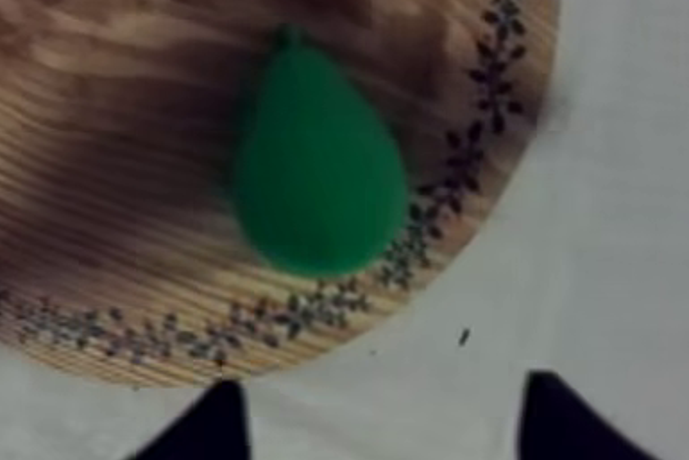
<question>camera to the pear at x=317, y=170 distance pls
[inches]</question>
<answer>8.5</answer>
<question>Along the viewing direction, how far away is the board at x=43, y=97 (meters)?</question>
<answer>0.230</answer>
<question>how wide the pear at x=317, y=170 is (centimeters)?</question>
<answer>5.9</answer>
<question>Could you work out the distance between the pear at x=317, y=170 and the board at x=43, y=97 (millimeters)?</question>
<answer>114</answer>
